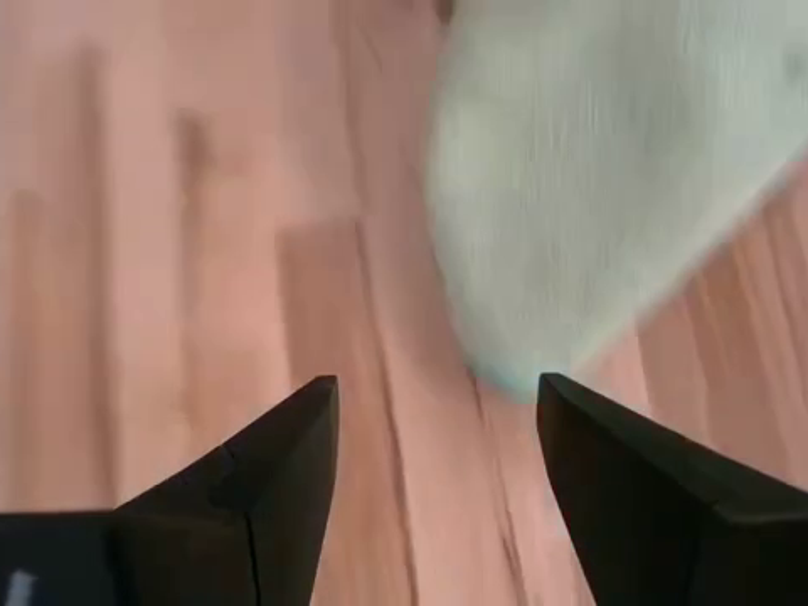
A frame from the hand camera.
Question: How far is the light green towel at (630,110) from me, looking through this camera? Measure in cm. Leave out the unit.
Answer: 18.1

Question: how far left-right is the light green towel relative to the hand
Measure in cm.
Answer: 6.9 right

Question: Which vertical adjustment, up or down in the camera picture, aims the jaws straight at the light green towel?
Answer: up

